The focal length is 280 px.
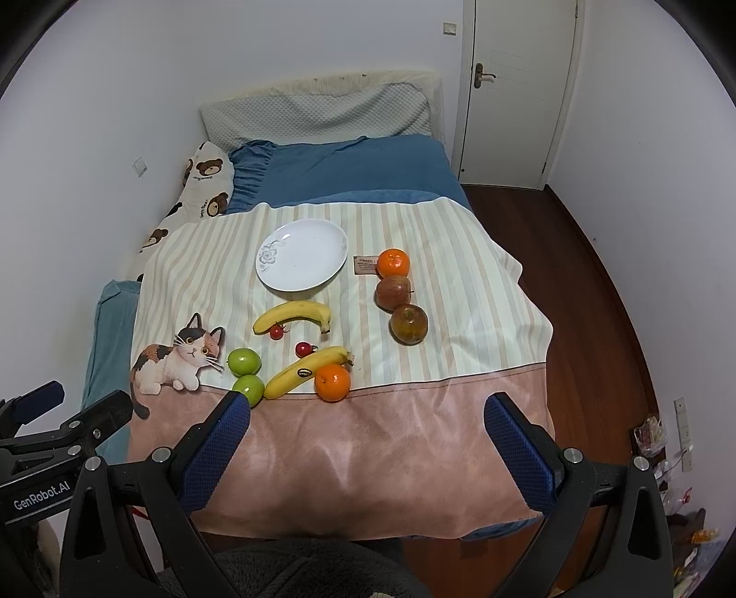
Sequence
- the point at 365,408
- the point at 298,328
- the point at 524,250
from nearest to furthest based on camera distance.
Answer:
the point at 365,408, the point at 298,328, the point at 524,250

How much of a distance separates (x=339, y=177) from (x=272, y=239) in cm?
74.2

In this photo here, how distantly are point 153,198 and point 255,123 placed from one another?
0.700 m

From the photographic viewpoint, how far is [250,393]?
39.1cm

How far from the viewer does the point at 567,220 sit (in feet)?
4.817

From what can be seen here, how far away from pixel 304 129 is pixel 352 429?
154.1 centimetres

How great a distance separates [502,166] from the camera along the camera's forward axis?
5.050 ft

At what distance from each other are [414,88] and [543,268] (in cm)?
118.5

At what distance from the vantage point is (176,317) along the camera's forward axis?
472 mm

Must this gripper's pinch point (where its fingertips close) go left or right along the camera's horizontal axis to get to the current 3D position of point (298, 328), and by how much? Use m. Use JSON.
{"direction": "left", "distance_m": 0.113}

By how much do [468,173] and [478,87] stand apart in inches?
24.22

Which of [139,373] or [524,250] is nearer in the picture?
[139,373]

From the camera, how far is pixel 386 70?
106.0 cm

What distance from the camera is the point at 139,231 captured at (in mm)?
961

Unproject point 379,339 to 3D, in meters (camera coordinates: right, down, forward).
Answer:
(0.023, 0.046, 0.440)

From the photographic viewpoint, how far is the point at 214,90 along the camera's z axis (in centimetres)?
107.0

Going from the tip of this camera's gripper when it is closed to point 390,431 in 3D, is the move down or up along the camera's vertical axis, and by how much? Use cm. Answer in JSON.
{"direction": "down", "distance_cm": 13.3}

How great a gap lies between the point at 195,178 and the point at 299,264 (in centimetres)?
113.6

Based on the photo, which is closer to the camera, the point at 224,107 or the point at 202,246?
the point at 202,246

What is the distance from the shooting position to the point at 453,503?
0.996 feet

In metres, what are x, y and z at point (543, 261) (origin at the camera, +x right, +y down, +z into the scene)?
(1.000, -0.276, 1.346)

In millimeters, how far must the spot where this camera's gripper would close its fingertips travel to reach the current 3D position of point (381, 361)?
299

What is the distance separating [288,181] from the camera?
3.985ft

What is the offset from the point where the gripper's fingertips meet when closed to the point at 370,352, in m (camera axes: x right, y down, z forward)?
(0.007, 0.028, 0.302)

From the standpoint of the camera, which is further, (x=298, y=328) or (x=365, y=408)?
(x=298, y=328)

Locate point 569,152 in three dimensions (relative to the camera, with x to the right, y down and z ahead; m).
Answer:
(1.309, -1.007, 1.242)

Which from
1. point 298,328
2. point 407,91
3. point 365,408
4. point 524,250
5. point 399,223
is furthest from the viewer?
point 524,250
